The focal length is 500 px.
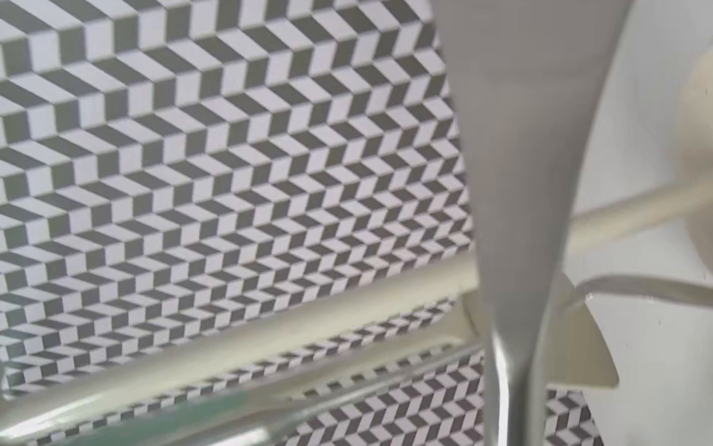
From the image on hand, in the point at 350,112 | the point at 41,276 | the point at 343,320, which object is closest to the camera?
the point at 343,320

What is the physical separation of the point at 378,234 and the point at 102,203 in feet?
0.974

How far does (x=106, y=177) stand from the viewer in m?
0.548

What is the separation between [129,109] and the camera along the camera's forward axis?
0.504m

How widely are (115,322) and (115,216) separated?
0.172 m

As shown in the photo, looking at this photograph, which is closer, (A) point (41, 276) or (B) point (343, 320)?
(B) point (343, 320)

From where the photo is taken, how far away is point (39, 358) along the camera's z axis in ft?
2.325

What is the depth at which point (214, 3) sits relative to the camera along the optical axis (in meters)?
0.456

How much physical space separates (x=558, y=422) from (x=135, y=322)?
572 mm

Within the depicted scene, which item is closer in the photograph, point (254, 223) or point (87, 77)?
point (87, 77)

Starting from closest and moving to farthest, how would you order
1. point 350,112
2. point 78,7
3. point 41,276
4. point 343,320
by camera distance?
point 343,320
point 78,7
point 350,112
point 41,276

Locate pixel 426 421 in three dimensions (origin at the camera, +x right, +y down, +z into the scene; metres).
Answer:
(0.107, 0.279, 0.712)

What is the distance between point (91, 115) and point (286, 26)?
182mm

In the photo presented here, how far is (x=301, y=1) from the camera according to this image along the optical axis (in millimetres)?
463

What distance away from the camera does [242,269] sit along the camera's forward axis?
26.41 inches

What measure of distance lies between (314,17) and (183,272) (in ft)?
1.090

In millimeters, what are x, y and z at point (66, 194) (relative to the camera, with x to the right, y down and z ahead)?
(-264, -18, 553)

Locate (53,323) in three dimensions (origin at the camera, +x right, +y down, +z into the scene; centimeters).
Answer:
(-34.5, 11.8, 67.1)

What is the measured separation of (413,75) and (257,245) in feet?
0.887

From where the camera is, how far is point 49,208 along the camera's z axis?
1.838 feet

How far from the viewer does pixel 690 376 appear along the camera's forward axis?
0.322 metres

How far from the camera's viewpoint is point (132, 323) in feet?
2.293
